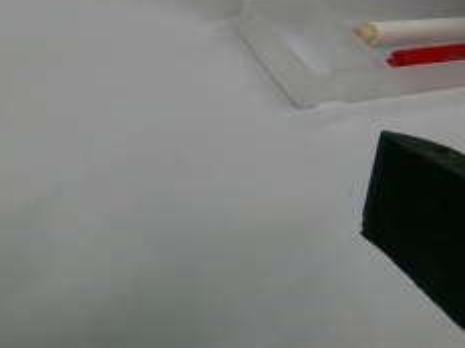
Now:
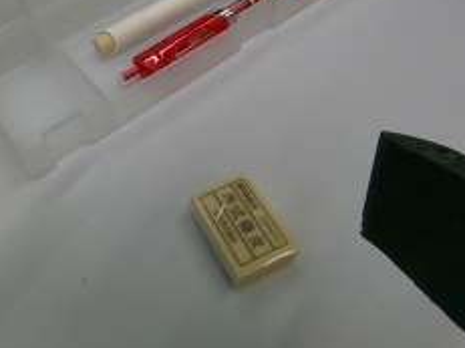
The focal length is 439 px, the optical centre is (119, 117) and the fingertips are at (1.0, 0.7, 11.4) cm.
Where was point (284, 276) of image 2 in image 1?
out of view
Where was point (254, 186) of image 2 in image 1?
out of view
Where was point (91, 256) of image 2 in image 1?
[355, 179]
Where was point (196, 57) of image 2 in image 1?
[446, 71]
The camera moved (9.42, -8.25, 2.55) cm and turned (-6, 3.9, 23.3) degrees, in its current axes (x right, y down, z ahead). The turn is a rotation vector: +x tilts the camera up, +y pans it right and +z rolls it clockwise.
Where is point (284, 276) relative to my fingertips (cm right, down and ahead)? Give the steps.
Same point in image 1: out of view, so can't triangulate
Depth ≈ 14.6 cm
Right of the camera ≈ 5.6 cm
Down from the camera ≈ 5.4 cm
From the fingertips = (right, down, depth) - fingertips = (5.6, 5.4, 14.6) - (1.0, 0.7, 11.4) = (4.6, 4.7, 3.2) cm
Would the fingertips close on that exact spot? no
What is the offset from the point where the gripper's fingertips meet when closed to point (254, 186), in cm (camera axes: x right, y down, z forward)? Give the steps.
Same point in image 1: out of view, so can't triangulate
Depth ≈ 15.7 cm
Right of the camera = (x - centre x) * depth / focal length = (254 - 119) * 15.7 / 439 = 4.8 cm
Down from the camera = (y - centre y) * depth / focal length = (186 - 117) * 15.7 / 439 = 2.5 cm
From the fingertips = (right, down, depth) - fingertips = (4.8, 2.5, 15.7) - (1.0, 0.7, 11.4) = (3.8, 1.8, 4.3) cm
Would the fingertips close on that exact spot? no
